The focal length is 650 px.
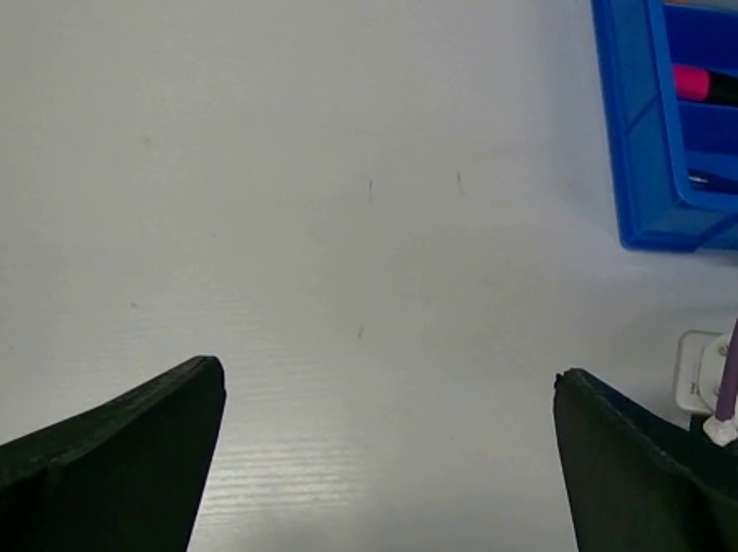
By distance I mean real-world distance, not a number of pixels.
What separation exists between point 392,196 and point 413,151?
0.040 meters

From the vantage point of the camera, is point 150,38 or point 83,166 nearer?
point 83,166

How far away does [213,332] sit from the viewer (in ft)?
1.345

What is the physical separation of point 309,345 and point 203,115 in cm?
18.0

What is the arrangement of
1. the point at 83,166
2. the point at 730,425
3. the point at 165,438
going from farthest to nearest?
the point at 83,166 → the point at 730,425 → the point at 165,438

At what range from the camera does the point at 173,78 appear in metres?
0.470

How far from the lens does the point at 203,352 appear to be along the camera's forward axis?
0.405m

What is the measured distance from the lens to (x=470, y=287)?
43.8 cm

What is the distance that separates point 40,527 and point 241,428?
0.320 m

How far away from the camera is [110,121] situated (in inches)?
17.86

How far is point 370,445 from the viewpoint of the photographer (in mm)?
395

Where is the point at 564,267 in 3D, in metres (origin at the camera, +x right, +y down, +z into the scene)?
(0.138, -0.006, 0.451)

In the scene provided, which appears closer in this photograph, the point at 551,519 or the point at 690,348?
the point at 690,348

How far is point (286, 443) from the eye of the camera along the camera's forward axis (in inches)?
15.38

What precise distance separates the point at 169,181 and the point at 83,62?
0.363ft

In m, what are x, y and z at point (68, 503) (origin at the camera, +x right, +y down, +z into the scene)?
(-0.039, 0.030, 0.086)

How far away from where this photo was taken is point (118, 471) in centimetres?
9.9
